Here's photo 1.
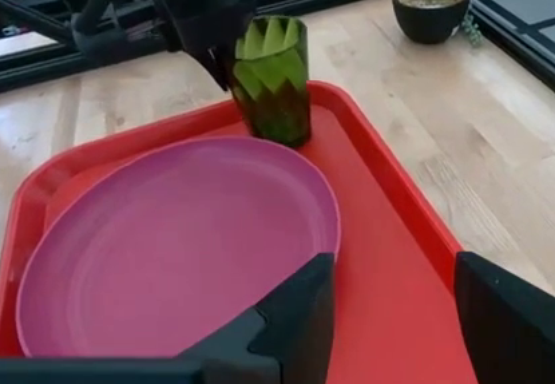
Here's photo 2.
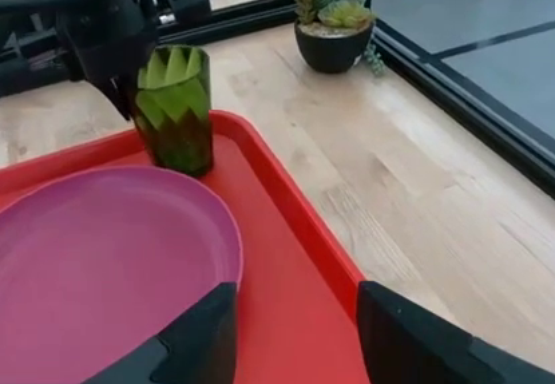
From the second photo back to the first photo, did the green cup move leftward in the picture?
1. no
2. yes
1. no
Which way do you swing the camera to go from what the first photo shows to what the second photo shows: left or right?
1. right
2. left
1. right
